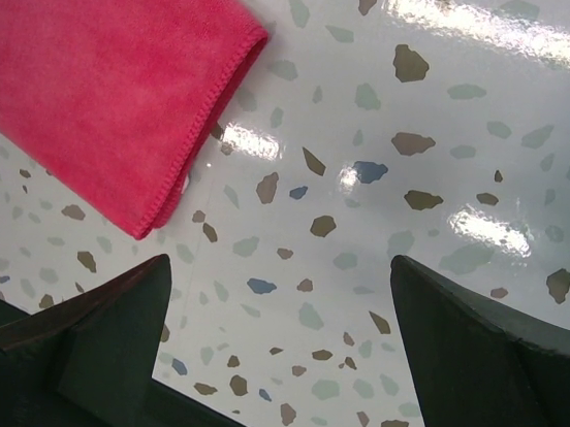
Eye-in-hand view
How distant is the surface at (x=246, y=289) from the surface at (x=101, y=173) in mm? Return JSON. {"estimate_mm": 118}
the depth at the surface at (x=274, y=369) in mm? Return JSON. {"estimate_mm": 283}
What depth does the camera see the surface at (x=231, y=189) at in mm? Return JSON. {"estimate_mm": 249}
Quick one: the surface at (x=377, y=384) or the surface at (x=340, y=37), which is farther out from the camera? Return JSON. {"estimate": "surface at (x=377, y=384)"}
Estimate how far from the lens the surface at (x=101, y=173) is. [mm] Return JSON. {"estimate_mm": 256}
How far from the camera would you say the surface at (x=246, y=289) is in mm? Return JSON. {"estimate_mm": 269}
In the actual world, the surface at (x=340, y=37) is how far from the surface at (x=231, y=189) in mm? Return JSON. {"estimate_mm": 105}
